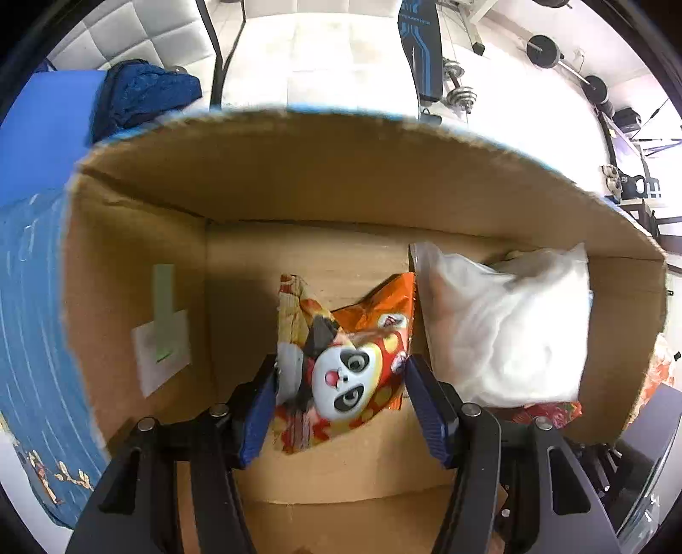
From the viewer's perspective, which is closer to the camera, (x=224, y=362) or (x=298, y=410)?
(x=298, y=410)

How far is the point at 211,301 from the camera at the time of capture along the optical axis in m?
0.15

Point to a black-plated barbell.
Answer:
(544, 52)

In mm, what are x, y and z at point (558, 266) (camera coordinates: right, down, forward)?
(127, -13, 115)

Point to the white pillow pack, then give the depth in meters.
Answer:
[507, 328], 0.112 meters

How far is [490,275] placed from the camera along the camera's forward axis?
131 millimetres

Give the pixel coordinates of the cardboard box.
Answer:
[341, 179]

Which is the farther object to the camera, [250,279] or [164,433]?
[250,279]

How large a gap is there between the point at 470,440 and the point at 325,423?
0.206 ft

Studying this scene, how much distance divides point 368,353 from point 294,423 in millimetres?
46

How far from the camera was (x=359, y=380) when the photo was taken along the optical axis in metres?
0.10

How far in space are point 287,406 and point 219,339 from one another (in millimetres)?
75

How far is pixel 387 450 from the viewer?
175 mm

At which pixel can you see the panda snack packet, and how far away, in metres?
[341, 366], 0.100 metres

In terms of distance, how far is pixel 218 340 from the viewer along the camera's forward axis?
15.1cm

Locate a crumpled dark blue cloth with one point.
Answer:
(144,91)

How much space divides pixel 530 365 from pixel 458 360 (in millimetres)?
42

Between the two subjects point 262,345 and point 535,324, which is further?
point 262,345

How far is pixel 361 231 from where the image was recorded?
15.3cm

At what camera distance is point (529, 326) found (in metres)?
0.11

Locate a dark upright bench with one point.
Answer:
(418, 46)

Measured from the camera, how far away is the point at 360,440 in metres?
0.17

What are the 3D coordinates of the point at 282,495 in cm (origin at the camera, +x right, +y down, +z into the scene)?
(-5.1, 17.6, 16.7)
